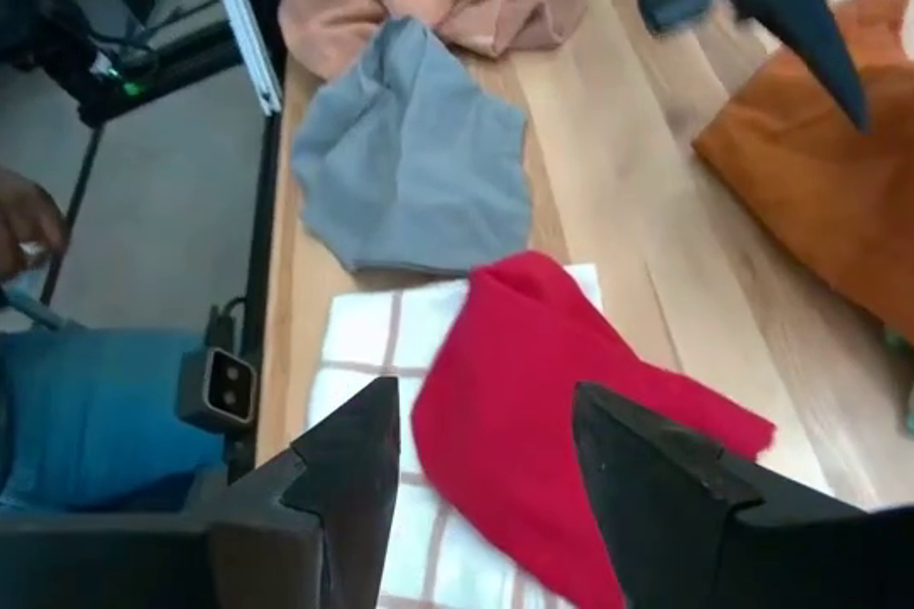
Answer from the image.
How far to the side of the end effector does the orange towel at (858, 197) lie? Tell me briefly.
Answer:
Close to 8.1 inches to the right.
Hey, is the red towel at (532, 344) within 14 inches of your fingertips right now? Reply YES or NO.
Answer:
YES
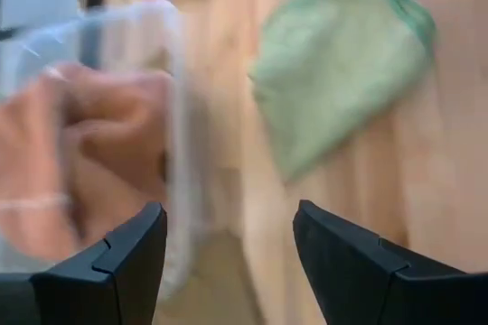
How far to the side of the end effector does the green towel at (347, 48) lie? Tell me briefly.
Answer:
Close to 5.9 inches to the right.
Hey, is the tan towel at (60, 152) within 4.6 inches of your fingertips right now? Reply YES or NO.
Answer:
NO
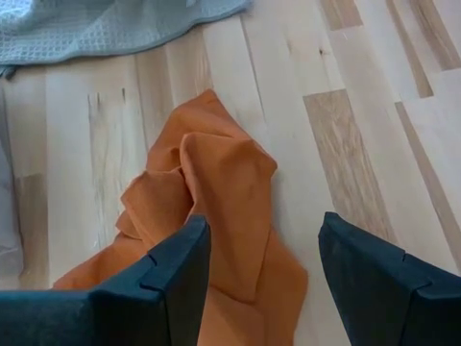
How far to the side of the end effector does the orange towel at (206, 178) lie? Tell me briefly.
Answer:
Close to 1.2 inches to the left.
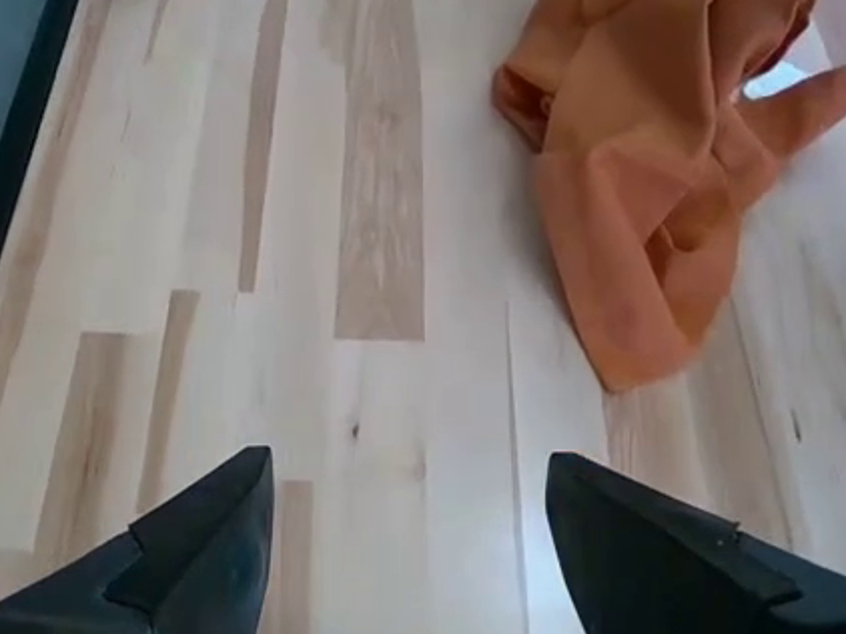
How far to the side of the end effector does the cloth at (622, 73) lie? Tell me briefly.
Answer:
Close to 4.9 inches to the right.
